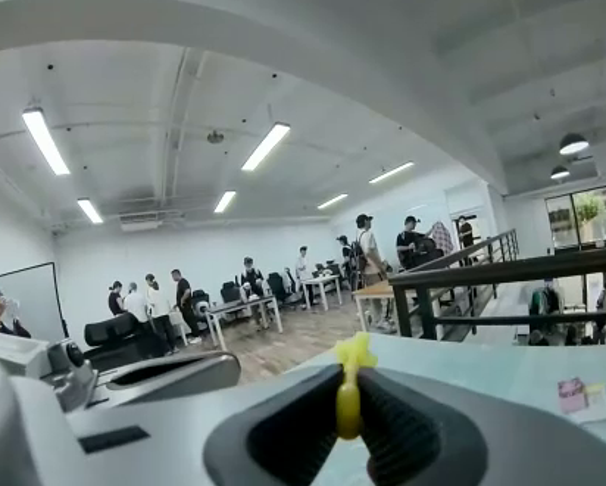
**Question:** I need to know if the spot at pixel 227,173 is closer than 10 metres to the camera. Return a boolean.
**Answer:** true

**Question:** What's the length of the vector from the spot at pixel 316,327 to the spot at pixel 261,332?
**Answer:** 1.21 metres

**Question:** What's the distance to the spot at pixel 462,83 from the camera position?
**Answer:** 2.50 metres

